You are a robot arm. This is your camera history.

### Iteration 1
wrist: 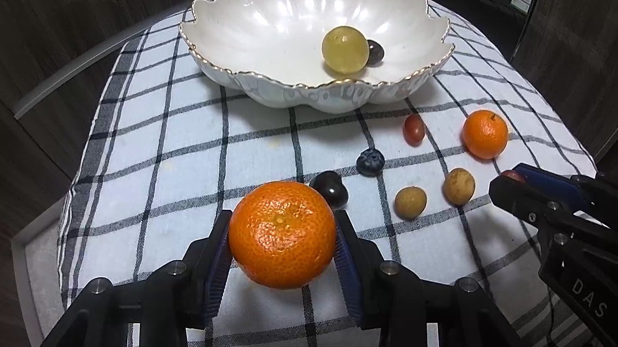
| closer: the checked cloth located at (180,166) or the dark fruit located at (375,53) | checked cloth |
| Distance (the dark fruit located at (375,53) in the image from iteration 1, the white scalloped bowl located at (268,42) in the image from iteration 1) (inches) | 5 |

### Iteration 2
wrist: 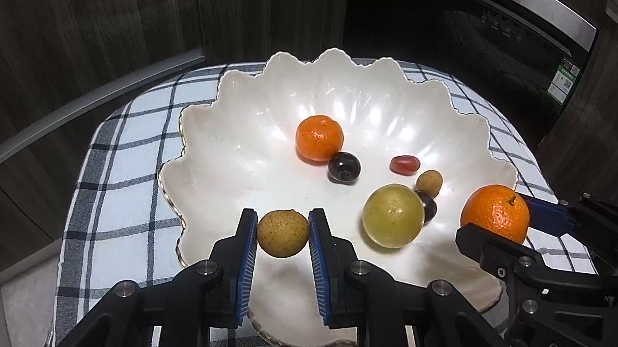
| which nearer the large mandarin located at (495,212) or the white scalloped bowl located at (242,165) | large mandarin |
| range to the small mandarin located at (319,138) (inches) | 9 |
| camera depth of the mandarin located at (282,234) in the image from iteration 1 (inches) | 4 |
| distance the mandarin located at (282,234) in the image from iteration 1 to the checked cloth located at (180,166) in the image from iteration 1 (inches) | 6 |
